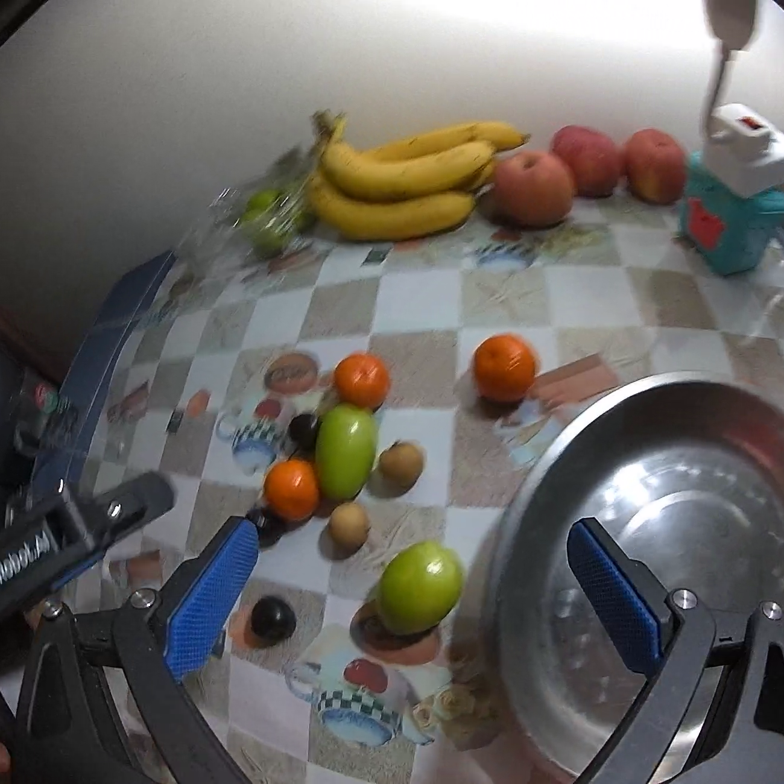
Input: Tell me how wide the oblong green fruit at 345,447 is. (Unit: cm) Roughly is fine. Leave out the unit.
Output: 4
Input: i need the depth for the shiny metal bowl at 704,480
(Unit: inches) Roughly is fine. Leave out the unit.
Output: 7
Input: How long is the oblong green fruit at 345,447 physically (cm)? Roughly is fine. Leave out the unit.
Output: 6
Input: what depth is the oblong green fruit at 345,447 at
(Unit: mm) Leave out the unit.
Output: 206
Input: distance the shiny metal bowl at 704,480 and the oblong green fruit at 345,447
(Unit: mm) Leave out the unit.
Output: 216
